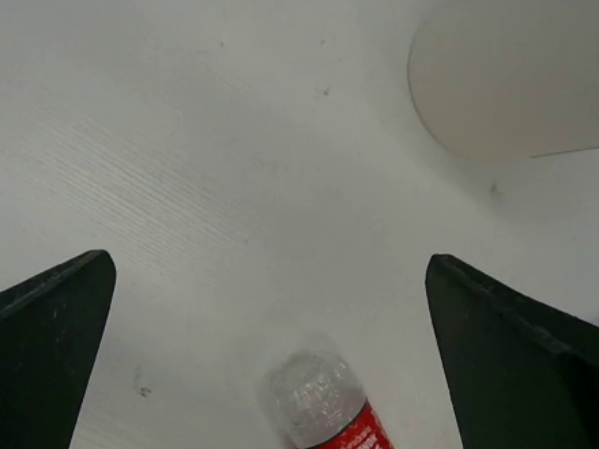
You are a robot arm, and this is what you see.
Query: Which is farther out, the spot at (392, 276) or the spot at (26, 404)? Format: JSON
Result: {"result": "spot at (392, 276)"}
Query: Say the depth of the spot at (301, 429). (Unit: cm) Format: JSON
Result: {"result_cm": 38.9}
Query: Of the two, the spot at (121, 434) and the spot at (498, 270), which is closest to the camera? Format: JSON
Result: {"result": "spot at (121, 434)"}
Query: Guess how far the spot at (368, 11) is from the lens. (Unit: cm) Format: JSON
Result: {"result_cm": 46.2}
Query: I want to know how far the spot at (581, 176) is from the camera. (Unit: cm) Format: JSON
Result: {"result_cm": 54.5}
